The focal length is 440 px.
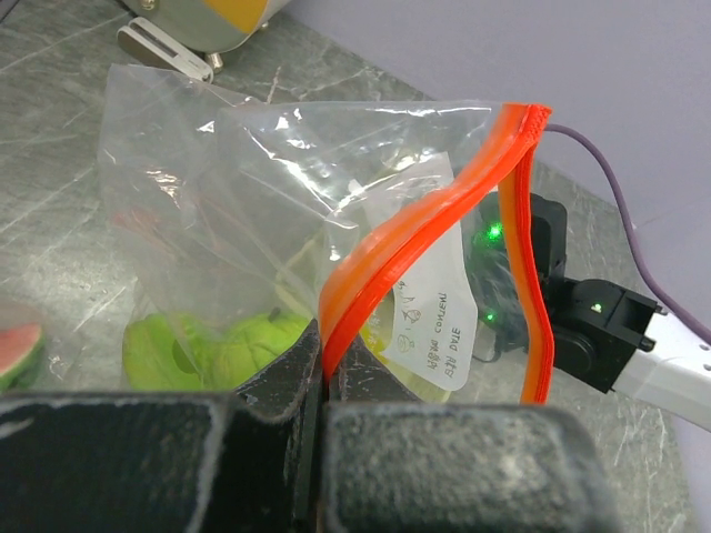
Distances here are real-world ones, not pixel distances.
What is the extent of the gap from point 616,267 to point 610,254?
2.8 centimetres

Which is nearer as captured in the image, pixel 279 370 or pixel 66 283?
pixel 279 370

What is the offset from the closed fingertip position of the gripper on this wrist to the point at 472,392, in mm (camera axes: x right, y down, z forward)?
(153, 142, 417)

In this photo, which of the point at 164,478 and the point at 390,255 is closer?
the point at 164,478

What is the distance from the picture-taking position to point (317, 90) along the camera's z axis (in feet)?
2.09

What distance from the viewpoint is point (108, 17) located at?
1.666ft

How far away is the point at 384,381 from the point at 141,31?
1.845 feet

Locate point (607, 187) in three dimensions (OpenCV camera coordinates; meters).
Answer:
(0.545, -0.177, 0.930)

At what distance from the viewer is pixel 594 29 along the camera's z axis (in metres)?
0.64

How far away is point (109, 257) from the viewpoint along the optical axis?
409 mm

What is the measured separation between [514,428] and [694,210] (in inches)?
44.22

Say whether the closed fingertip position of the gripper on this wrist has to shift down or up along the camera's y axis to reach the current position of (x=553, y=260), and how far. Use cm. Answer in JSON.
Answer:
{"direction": "up", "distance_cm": 2.6}

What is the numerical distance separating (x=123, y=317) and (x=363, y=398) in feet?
1.25

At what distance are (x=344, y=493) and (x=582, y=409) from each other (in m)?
0.75

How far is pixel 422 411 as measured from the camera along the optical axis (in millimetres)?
34

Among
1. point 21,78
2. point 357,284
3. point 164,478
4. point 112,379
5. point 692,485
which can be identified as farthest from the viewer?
point 692,485

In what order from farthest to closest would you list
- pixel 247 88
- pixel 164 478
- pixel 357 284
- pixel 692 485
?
pixel 692 485 > pixel 247 88 > pixel 357 284 > pixel 164 478

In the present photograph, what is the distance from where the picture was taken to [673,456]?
729mm

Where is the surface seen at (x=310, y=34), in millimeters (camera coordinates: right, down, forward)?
(-69, -369, 679)

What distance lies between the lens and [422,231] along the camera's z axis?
0.10 m

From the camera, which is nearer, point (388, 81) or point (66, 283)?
point (66, 283)

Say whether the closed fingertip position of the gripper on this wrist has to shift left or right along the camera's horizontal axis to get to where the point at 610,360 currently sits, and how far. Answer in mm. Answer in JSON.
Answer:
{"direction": "right", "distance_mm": 188}

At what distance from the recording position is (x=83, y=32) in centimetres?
48.4

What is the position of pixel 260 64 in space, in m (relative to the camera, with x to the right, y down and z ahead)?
(-0.131, -0.284, 0.601)

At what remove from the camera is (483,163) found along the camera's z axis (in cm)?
11.2

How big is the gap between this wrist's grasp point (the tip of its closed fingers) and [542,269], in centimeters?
24.7

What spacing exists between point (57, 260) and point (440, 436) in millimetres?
447
